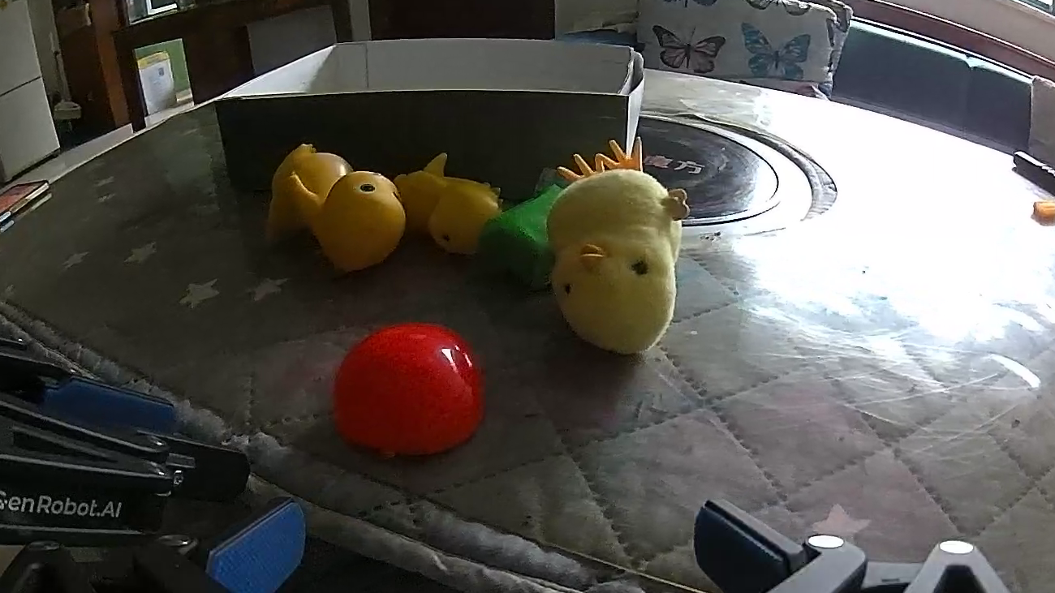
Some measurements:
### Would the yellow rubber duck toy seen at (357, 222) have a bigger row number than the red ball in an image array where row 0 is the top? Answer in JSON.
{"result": "no"}

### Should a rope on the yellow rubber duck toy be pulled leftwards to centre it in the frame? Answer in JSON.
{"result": "no"}

